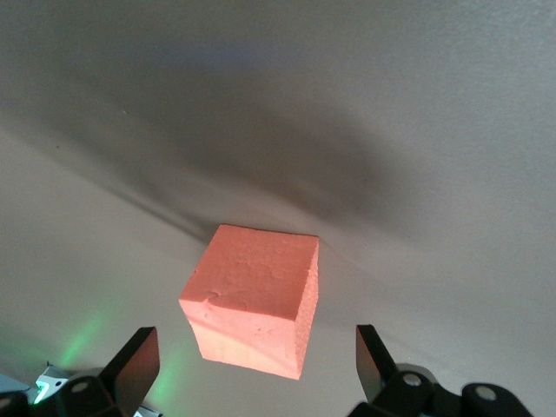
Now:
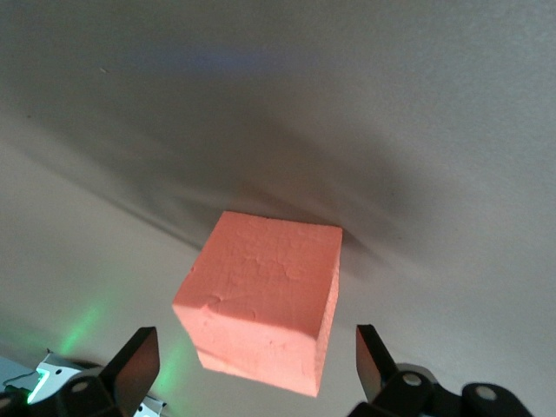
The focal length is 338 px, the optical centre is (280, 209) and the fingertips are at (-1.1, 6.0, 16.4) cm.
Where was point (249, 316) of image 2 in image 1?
[242, 307]
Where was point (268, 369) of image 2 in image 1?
[258, 356]
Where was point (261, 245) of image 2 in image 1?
[251, 252]
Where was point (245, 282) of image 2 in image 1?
[238, 281]
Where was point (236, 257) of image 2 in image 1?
[231, 261]
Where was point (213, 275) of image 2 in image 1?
[212, 276]
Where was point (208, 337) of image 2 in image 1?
[208, 327]
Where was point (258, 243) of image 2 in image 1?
[249, 250]
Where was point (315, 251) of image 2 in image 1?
[296, 256]
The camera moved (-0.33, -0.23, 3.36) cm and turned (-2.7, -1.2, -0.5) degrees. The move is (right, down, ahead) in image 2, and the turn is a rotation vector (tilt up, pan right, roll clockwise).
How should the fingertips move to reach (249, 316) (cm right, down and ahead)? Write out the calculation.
Match in image 1: (242, 307)
Lens distortion: small
Corrected for the turn = (242, 307) rotated by (2.7, 1.2, 0.5) degrees = (249, 289)
Parallax in y = 289 - 316 = -27 px
Pixels from centre = 289 - 209 = 80 px
Depth = (focal length × move down - pixels from centre × move ahead) / parallax = (338 × (-0.23) - 80 × 3.36) / (-27) = (-77.74 - 268.8) / (-27) = -346.54 / (-27) = 12.8 cm
Right of the camera = (x - centre x) × depth / focal length = (249 - 280) × 12.8 / 338 = -1.2 cm
Down from the camera = (y - centre y) × depth / focal length = (316 - 209) × 12.8 / 338 = 4.1 cm
From the fingertips = (right, down, depth) - fingertips = (-1.2, 4.1, 12.8) - (-1.1, 6.0, 16.4) = (-0.1, -1.9, -3.6) cm
Would closing now pinch that exact spot? no
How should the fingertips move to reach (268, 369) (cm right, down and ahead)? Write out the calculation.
Match in image 1: (258, 356)
Lens distortion: small
Corrected for the turn = (258, 356) rotated by (2.7, 1.2, 0.5) degrees = (264, 337)
Parallax in y = 337 - 369 = -32 px
Pixels from centre = 337 - 209 = 128 px
Depth = (focal length × move down - pixels from centre × move ahead) / parallax = (338 × (-0.23) - 128 × 3.36) / (-32) = (-77.74 - 430.08) / (-32) = -507.82 / (-32) = 15.9 cm
Right of the camera = (x - centre x) × depth / focal length = (268 - 280) × 15.9 / 338 = -0.6 cm
Down from the camera = (y - centre y) × depth / focal length = (369 - 209) × 15.9 / 338 = 7.5 cm
From the fingertips = (right, down, depth) - fingertips = (-0.6, 7.5, 15.9) - (-1.1, 6.0, 16.4) = (0.5, 1.5, -0.5) cm
Would closing now pinch that exact spot? maybe
